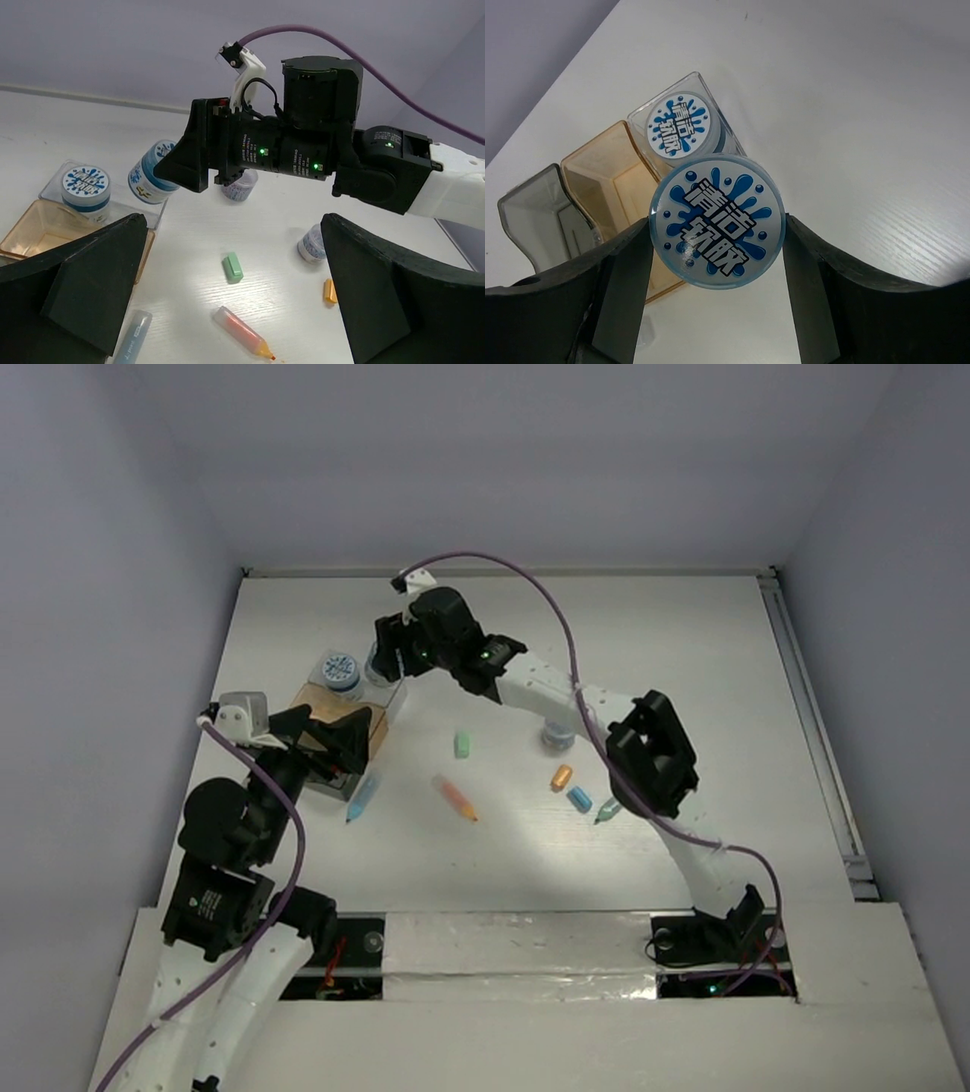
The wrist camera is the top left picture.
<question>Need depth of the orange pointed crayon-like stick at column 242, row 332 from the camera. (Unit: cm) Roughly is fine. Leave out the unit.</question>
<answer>41</answer>
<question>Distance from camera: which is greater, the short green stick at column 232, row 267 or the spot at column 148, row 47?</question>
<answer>spot at column 148, row 47</answer>
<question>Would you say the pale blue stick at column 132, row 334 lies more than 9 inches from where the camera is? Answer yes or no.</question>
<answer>Yes.</answer>
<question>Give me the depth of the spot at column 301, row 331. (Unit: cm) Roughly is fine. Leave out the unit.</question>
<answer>45</answer>
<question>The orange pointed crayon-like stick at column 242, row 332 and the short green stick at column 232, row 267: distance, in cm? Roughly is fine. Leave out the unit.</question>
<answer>10</answer>
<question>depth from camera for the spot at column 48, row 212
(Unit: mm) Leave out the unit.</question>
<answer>376</answer>
